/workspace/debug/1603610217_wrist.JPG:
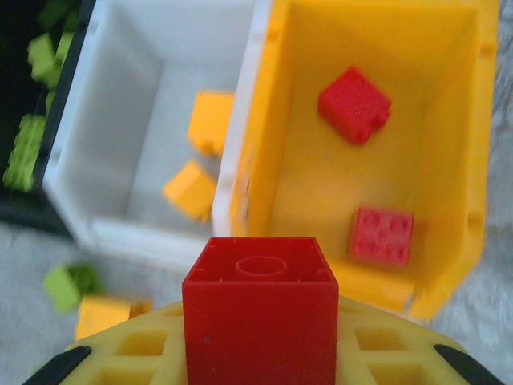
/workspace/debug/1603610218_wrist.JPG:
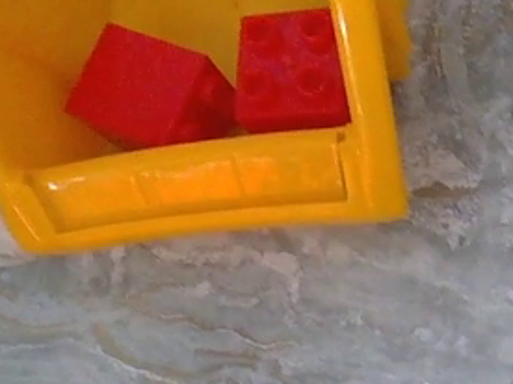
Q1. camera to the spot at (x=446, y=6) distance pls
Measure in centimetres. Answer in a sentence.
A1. It's roughly 23.8 centimeters from the lens.

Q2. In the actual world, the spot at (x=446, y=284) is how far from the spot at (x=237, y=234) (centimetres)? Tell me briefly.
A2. Somewhere around 7.1 centimeters.

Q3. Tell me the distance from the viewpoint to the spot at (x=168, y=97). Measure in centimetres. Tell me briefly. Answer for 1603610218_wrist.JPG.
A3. 22.3 centimeters from the camera.

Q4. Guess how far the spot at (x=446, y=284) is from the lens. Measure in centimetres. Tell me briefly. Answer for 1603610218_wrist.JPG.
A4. Roughly 21.2 centimeters.

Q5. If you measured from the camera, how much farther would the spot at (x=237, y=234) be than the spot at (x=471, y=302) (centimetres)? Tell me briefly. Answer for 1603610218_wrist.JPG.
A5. By about 3.4 centimeters.

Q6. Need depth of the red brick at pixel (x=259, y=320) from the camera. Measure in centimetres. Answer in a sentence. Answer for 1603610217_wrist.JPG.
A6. The red brick at pixel (x=259, y=320) sits about 5.2 centimeters away.

